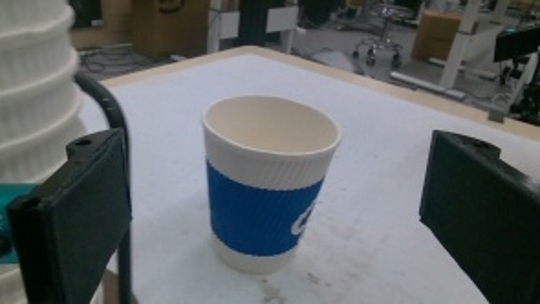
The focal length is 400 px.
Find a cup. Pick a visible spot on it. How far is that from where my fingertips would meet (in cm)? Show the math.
Where the fingertips would meet: at (273, 174), depth ≈ 11.4 cm
Cup: at (268, 178), depth ≈ 20.3 cm
Ahead = object depth - fingertip depth = 20.3 - 11.4 = 8.9 cm
Right of the fingertips ≈ 0.5 cm
Down from the fingertips ≈ 0.8 cm
Total distance = √(ahead² + right² + down²) = √(8.9² + 0.5² + 0.8²) = 8.9 cm
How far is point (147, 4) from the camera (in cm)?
250.5
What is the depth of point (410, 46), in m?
3.62
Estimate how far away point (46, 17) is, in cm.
11.0
